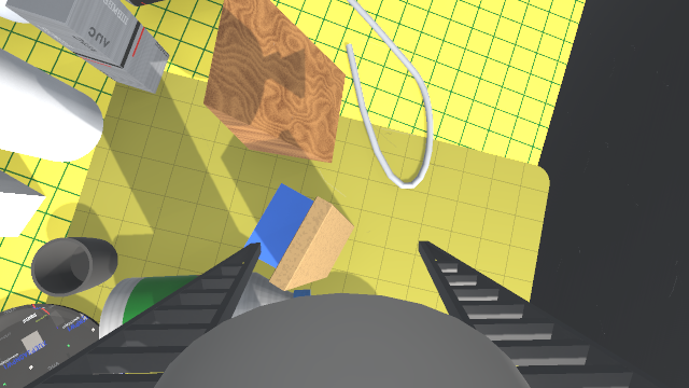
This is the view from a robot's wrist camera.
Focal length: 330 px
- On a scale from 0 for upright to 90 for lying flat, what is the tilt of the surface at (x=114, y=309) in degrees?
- 64 degrees
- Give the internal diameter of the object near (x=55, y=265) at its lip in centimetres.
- 4.0 cm
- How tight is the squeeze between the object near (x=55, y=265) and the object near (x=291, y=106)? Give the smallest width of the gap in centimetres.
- 14.3 cm
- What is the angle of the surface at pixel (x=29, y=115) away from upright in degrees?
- 0 degrees
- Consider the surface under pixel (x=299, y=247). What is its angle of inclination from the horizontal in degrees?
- 12 degrees
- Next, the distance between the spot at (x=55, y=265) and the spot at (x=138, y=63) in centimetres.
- 17.9 cm
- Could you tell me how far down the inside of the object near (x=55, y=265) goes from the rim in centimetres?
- 3.3 cm
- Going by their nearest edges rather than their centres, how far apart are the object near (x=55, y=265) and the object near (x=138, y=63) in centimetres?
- 13.6 cm
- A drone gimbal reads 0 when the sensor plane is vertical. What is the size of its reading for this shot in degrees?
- 84 degrees
